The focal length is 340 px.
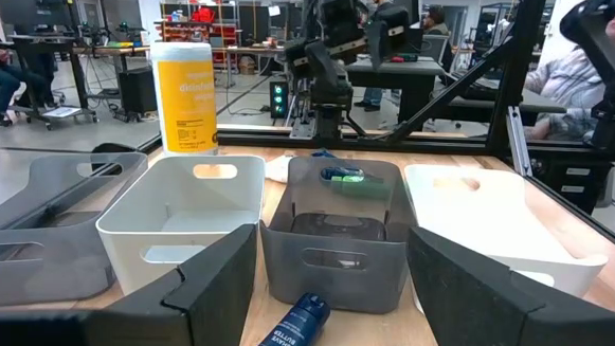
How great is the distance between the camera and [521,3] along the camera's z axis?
2.042ft

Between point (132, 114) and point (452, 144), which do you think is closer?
point (452, 144)

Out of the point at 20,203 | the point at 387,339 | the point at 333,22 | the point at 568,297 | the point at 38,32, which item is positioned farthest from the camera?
the point at 38,32

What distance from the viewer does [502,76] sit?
0.682 meters

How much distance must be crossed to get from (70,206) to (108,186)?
0.182 feet

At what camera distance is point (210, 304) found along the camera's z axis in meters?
0.067

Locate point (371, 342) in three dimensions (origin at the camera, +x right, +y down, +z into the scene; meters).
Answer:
(0.055, 0.147, 0.294)

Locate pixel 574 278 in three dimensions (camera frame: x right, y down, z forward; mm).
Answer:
(222, 88, 285)

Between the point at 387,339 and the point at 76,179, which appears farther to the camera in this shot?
the point at 76,179

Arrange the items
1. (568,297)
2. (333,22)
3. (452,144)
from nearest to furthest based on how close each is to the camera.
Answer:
1. (568,297)
2. (333,22)
3. (452,144)

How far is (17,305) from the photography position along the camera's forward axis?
316 millimetres

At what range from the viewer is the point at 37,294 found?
0.316 meters

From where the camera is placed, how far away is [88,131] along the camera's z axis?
3.132m

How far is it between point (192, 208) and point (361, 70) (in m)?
0.744

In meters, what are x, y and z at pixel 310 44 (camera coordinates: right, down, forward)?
(0.005, -0.195, 0.527)

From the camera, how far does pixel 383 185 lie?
0.454 m

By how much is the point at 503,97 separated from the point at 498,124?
0.174 feet

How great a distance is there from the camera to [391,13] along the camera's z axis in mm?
490

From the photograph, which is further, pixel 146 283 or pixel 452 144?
pixel 452 144

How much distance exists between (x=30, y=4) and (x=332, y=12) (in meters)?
3.607

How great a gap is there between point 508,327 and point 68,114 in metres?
4.072

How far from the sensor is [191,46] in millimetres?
575

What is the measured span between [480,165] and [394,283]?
18.42 inches
